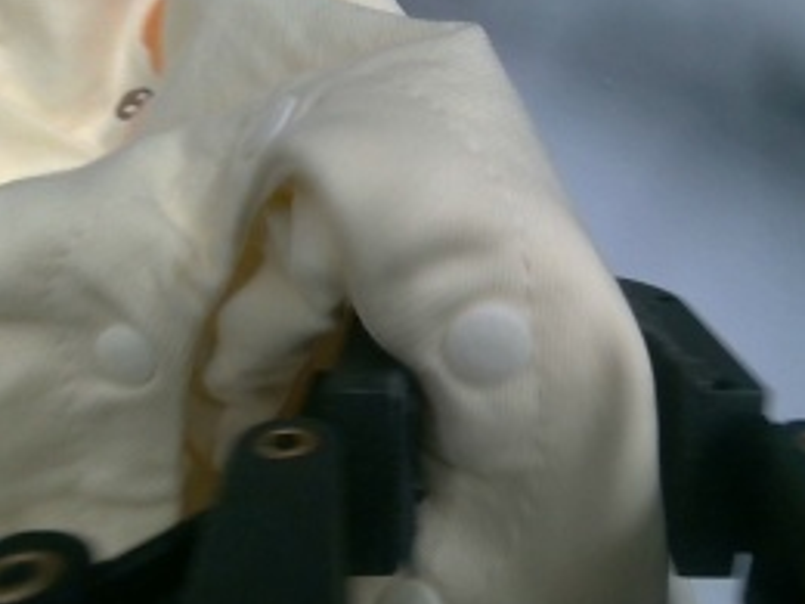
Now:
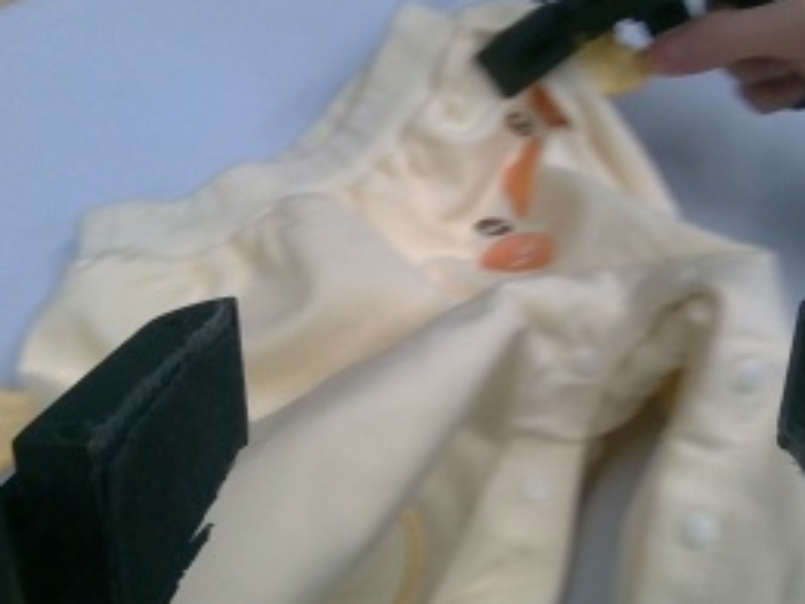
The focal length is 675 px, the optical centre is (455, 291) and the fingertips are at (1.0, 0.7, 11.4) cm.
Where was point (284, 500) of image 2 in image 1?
out of view
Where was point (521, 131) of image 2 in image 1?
out of view
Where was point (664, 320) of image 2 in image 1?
[268, 238]
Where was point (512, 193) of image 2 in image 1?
[149, 42]
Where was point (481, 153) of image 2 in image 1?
out of view
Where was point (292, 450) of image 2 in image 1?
out of view
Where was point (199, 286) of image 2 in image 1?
out of view
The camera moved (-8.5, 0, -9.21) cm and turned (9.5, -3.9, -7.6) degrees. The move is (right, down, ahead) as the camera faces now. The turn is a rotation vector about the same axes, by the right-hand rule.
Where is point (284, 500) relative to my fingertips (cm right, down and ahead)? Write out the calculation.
Same point in image 1: out of view, so can't triangulate
Depth by eye ≈ 15.6 cm
Right of the camera = (x - centre x) * depth / focal length = (284 - 455) * 15.6 / 675 = -4.0 cm
Down from the camera = (y - centre y) * depth / focal length = (500 - 291) * 15.6 / 675 = 4.8 cm
From the fingertips = (right, down, depth) - fingertips = (-4.0, 4.8, 15.6) - (1.0, 0.7, 11.4) = (-5.0, 4.1, 4.2) cm
If I closed now, would that point be between the fingertips? no
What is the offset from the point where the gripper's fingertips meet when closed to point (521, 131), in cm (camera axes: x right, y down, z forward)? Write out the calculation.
Same point in image 1: out of view, so can't triangulate
Depth by eye ≈ 28.9 cm
Right of the camera = (x - centre x) * depth / focal length = (521 - 455) * 28.9 / 675 = 2.8 cm
Down from the camera = (y - centre y) * depth / focal length = (131 - 291) * 28.9 / 675 = -6.9 cm
From the fingertips = (right, down, depth) - fingertips = (2.8, -6.9, 28.9) - (1.0, 0.7, 11.4) = (1.8, -7.6, 17.5) cm
If I closed now, would that point be between the fingertips? no
